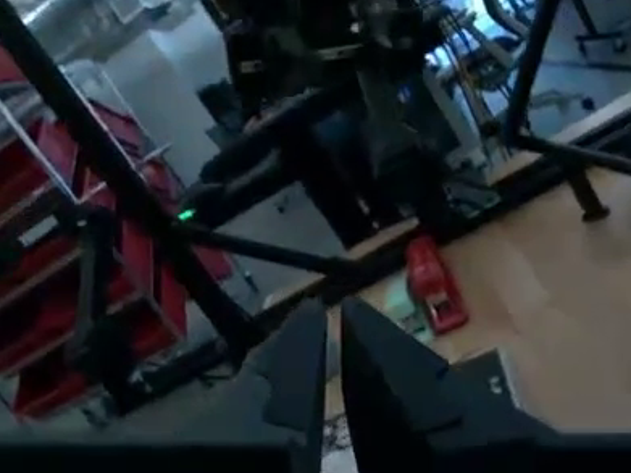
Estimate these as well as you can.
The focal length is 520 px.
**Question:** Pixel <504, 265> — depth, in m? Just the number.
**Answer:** 0.595

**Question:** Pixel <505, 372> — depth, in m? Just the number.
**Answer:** 0.453

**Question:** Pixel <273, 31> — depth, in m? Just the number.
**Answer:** 0.504

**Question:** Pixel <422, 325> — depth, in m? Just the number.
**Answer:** 0.584

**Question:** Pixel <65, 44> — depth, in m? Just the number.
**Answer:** 2.730

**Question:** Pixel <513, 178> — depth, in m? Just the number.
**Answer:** 0.735

